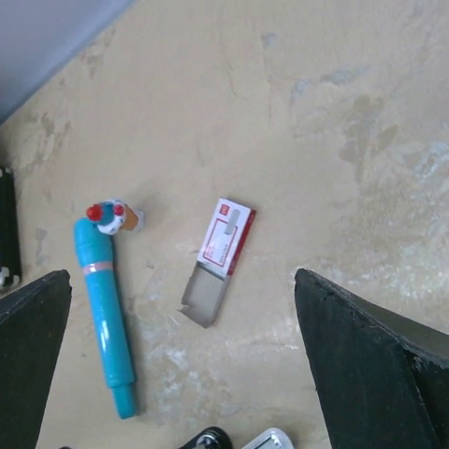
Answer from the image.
Distance of the small red-and-white box at column 232, row 219 from the gripper fingertips in metres? Tell me briefly. It measures 0.255 m.
Does the end effector need a leftward or rightward shift to align with the small toy at column 110, row 214? Tell me briefly. Should be left.
Along the approach axis, how far is the small toy at column 110, row 214 ahead of the jaws in metres? Tell me briefly. About 0.231 m.
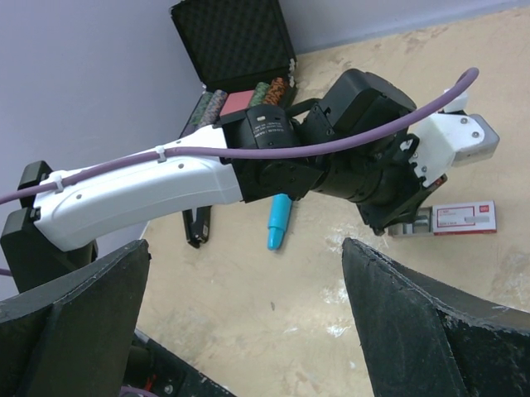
Distance of the box at column 464, row 218 from the gripper fingertips in metres? Tell me briefly. It measures 0.404 m.
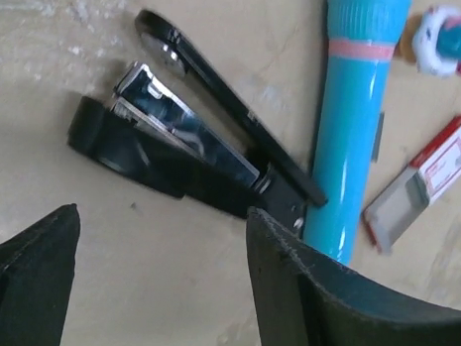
Distance of the stapler at column 142, row 133 from the gripper fingertips in metres? Tell me briefly. It measures 0.062 m.
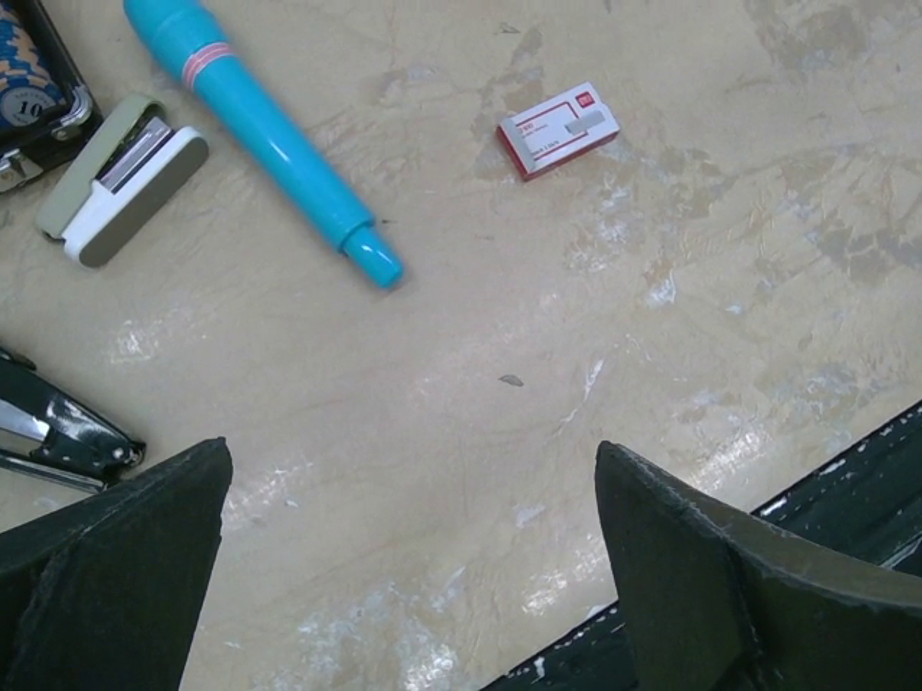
Distance of the blue pen at column 179, row 32 from the gripper fingertips in metres? Tell me briefly. It measures 0.332 m.
